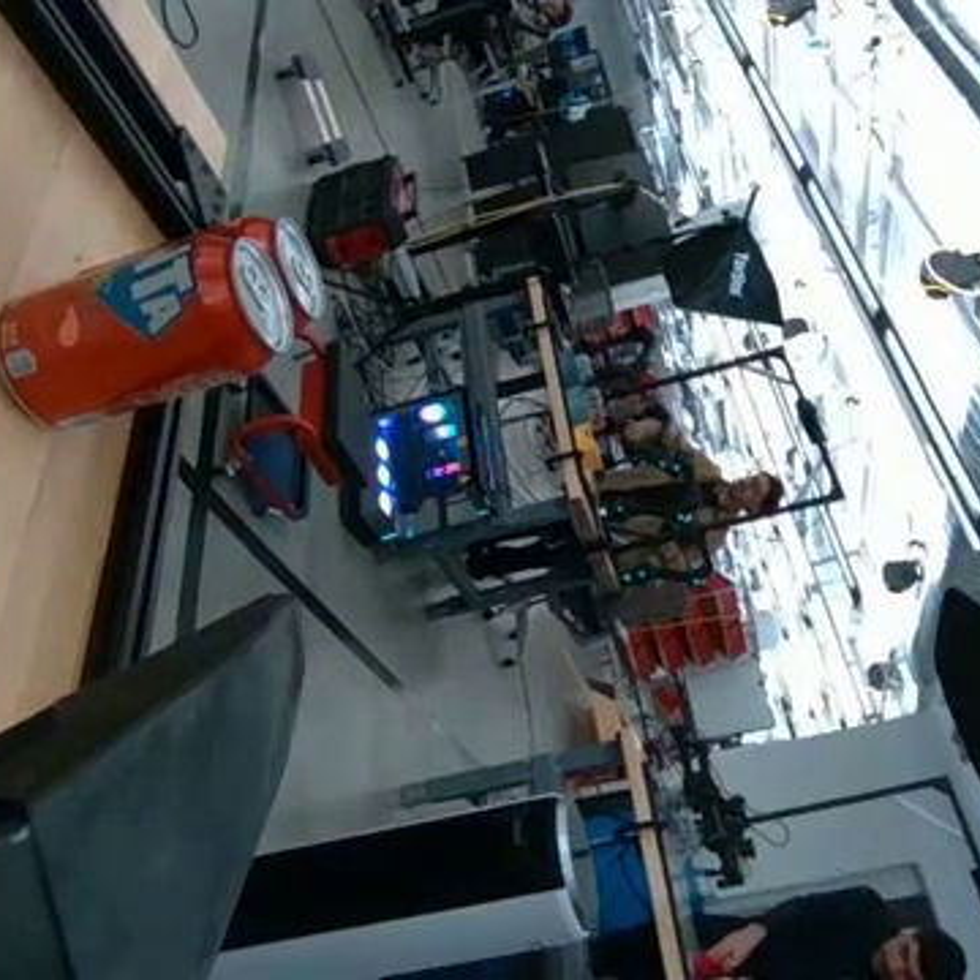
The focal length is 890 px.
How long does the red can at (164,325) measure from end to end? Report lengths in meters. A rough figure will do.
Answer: Roughly 0.13 meters at its longest.
